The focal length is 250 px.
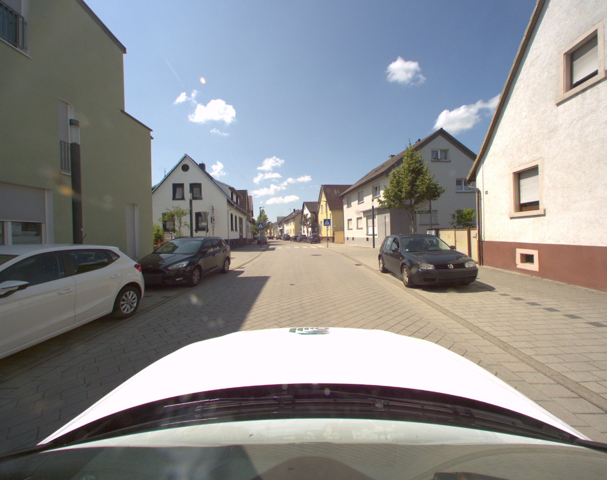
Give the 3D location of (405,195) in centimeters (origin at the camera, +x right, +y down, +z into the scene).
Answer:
(603, -258, 1432)

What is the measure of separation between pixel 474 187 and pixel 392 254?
4.90 m

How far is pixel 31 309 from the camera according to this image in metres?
3.15

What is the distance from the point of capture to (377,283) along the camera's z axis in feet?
24.4

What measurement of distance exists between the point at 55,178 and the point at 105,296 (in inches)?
236

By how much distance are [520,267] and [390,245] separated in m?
3.96

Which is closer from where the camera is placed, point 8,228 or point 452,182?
point 8,228

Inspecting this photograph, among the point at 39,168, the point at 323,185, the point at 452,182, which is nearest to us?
the point at 39,168

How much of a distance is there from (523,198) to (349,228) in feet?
80.6

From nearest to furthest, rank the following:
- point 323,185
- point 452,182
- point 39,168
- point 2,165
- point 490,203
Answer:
point 2,165 < point 39,168 < point 490,203 < point 452,182 < point 323,185

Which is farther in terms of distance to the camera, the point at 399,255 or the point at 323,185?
the point at 323,185

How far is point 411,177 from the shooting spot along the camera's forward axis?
14420 millimetres

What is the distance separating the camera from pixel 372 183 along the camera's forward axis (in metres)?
24.8

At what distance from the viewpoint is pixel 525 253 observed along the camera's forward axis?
25.2ft

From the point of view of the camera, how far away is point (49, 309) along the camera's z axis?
3346 mm

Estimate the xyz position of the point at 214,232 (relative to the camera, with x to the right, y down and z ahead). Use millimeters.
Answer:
(-8671, -759, 24107)

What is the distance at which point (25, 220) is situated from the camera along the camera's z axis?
691 cm

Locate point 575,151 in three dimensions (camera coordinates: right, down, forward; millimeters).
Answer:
(6657, -2129, 5900)

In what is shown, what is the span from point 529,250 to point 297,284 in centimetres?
707

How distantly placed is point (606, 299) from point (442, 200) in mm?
18959

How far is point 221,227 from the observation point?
24.2 metres

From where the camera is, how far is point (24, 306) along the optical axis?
3.08 meters

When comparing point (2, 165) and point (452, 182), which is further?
point (452, 182)
